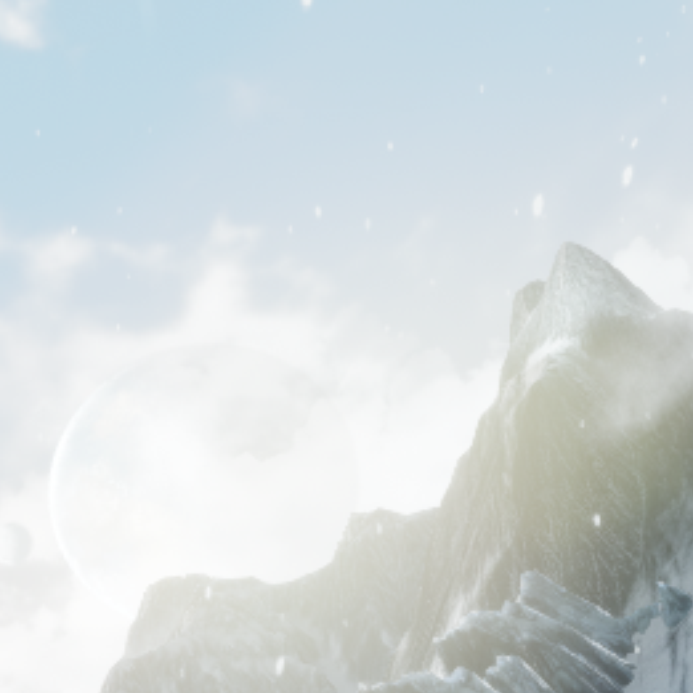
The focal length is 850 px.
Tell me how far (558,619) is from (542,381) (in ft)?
57.9

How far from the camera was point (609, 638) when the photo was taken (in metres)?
33.0

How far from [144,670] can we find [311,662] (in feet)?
49.2

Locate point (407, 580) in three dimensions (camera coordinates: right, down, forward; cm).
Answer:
(515, 2133, 7472)

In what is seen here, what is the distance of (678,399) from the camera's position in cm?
4456

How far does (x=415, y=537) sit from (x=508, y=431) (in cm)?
3215

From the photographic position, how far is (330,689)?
6631cm

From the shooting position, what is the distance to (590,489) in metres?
41.3

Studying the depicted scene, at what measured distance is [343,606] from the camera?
76827 mm

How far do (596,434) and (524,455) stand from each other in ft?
11.4

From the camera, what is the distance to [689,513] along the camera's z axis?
3762 centimetres

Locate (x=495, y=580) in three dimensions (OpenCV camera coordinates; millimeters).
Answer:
(6638, 11099, 39314)

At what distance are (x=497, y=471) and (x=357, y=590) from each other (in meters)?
35.3

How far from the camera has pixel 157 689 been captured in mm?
67389

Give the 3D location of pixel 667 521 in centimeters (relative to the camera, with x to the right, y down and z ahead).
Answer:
(1334, 793, 3801)

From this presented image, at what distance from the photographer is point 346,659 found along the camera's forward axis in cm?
7200

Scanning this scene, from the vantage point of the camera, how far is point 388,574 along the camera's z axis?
251ft
